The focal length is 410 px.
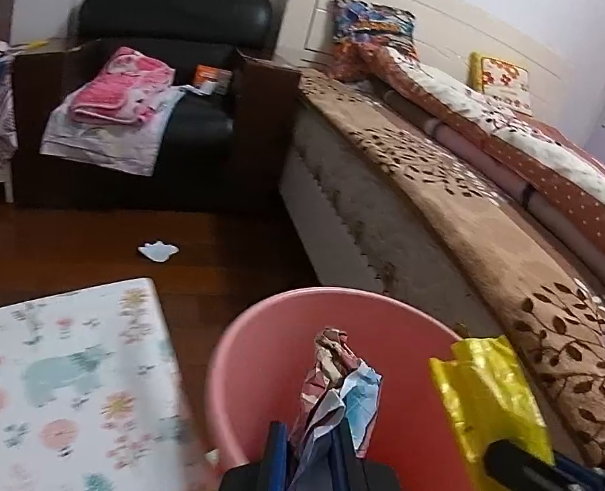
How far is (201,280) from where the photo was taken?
111.4 cm

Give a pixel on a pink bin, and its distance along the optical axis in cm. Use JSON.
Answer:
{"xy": [246, 358], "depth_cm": 27.4}

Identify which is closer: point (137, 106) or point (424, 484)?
point (424, 484)

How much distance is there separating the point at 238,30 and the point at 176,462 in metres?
1.696

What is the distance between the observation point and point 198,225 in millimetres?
1330

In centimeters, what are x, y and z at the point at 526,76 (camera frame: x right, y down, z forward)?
(116.8, -97.1, 187.7)

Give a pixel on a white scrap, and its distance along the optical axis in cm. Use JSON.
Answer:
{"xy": [158, 249], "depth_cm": 117.4}

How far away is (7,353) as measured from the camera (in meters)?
0.231

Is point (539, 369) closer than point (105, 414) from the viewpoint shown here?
No

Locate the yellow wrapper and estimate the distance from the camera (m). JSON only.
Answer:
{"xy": [488, 404], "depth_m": 0.166}

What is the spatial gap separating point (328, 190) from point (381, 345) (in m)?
0.748

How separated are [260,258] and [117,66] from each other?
0.849 meters

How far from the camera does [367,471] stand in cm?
8.7

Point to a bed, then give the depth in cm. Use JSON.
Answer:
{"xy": [548, 249], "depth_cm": 61.0}

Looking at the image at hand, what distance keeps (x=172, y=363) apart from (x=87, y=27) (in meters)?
1.667

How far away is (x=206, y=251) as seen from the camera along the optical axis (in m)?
1.226

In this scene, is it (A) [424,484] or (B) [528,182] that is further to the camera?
(B) [528,182]

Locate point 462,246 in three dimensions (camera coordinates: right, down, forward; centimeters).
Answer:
(23.2, -0.5, 57.7)

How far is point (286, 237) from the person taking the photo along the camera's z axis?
1.392 m

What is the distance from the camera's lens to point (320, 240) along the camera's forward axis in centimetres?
108.0

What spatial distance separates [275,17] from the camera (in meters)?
1.656
